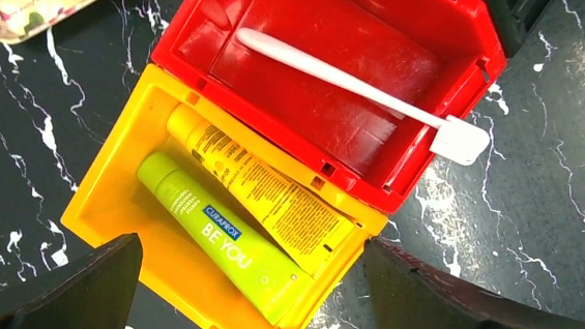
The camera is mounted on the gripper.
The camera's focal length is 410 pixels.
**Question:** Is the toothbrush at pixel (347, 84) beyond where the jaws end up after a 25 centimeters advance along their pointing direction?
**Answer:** No

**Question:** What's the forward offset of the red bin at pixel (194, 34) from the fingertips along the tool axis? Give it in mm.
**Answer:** 151 millimeters

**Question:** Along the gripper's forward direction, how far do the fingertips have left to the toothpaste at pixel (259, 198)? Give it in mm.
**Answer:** 92 millimeters

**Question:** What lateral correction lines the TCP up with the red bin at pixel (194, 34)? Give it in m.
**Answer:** Left: 0.037 meters

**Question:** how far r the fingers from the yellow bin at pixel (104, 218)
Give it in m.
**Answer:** 0.160 meters

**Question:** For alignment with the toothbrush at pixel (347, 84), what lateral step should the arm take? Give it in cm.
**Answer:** Right: 6.1 centimeters

